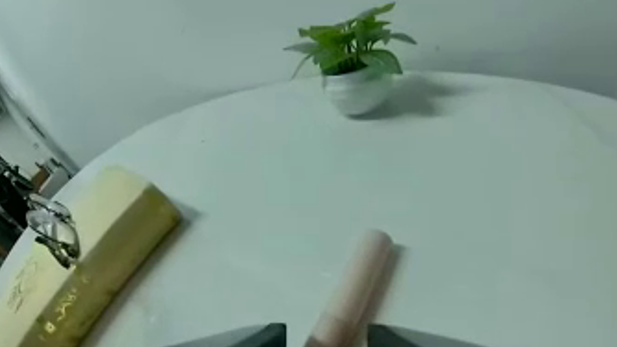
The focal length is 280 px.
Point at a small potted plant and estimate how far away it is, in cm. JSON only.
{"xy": [359, 71], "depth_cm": 20.1}
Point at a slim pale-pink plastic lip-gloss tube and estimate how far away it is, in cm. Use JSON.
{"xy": [366, 261], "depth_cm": 13.5}
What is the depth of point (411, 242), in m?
0.140
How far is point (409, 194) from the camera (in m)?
0.163
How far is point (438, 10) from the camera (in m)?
0.214
